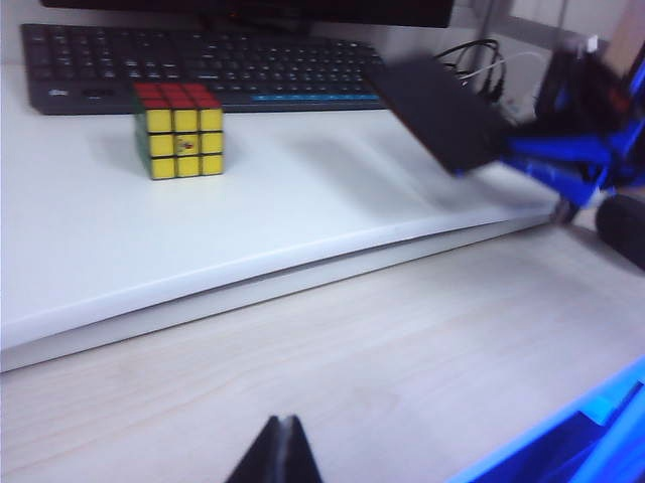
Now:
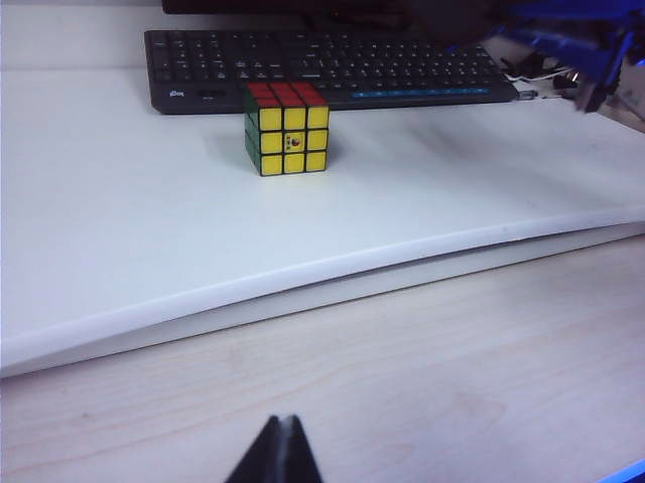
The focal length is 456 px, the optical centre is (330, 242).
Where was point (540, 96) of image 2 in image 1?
hidden
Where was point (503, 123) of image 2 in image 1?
[397, 128]
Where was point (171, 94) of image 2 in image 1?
[52, 93]
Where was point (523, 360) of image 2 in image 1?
[414, 351]
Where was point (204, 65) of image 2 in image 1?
[90, 64]
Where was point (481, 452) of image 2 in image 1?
[374, 442]
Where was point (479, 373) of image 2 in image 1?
[373, 367]
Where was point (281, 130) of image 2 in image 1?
[172, 132]
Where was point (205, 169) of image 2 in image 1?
[89, 173]
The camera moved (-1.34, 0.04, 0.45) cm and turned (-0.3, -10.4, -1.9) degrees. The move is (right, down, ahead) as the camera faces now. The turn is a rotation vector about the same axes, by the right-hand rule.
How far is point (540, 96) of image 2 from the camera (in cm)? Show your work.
In image 1: hidden, so can't triangulate
Depth ≈ 61.0 cm
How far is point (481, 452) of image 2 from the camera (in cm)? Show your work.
In image 1: (374, 442)
Lens distortion: small
Corrected for the turn = (374, 442) rotated by (0.3, 10.4, 1.9) degrees = (453, 449)
Disparity in x = 453 - 481 = -28 px
Pixels from centre = 453 - 330 = 123 px
Depth = (focal length · move right - pixels from centre · move ahead) / disparity = (456 · (-1.34) - 123 · 0.45) / (-28) = (-611.04 - 55.35) / (-28) = -666.39 / (-28) = 23.8 cm
